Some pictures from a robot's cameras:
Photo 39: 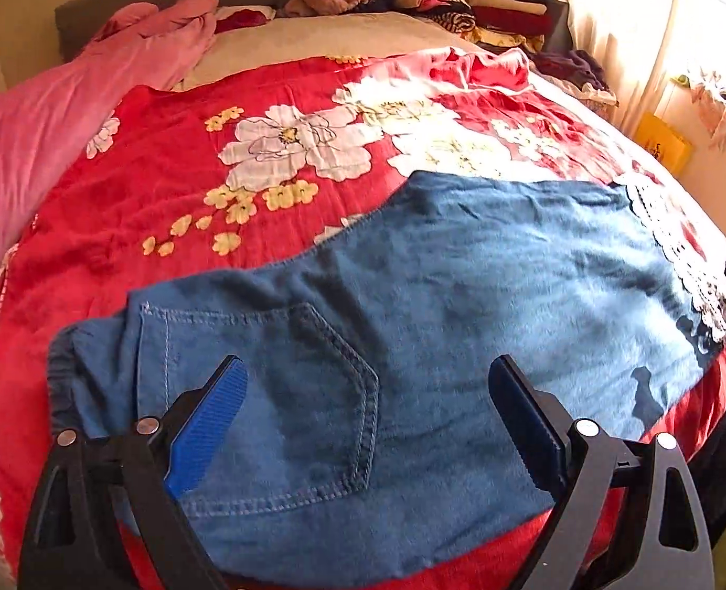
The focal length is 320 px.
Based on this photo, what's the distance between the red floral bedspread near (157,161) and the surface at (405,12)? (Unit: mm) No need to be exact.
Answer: 1688 millimetres.
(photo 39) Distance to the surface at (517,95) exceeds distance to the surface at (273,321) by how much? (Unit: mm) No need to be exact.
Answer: 236 millimetres.
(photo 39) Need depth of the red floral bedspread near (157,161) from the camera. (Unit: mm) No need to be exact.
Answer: 267 millimetres.
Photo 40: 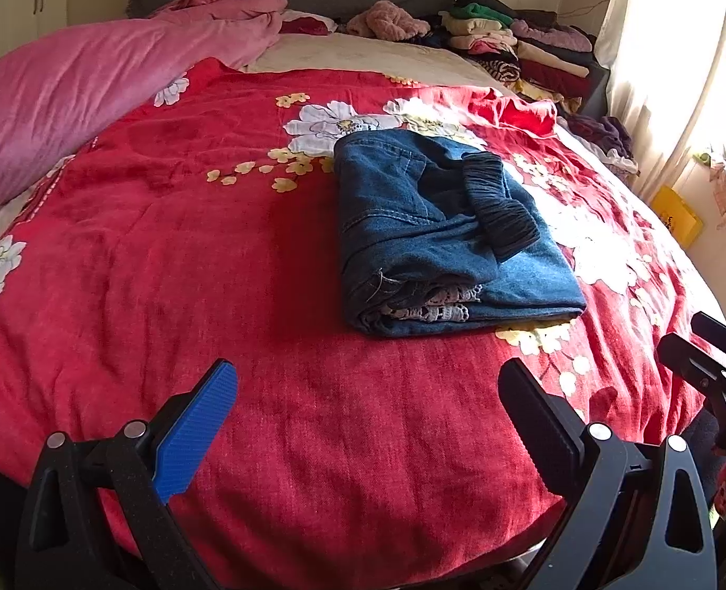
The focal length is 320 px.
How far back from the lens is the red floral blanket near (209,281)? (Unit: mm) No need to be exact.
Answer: 196 millimetres.
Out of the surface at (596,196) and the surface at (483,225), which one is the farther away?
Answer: The surface at (596,196).
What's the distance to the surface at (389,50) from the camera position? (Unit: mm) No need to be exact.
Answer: 1042 millimetres.
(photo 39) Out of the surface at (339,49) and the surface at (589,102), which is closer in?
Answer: The surface at (339,49).
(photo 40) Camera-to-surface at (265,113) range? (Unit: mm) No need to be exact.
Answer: 344 millimetres.
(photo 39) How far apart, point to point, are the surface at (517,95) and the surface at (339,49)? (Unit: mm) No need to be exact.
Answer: 482 millimetres.
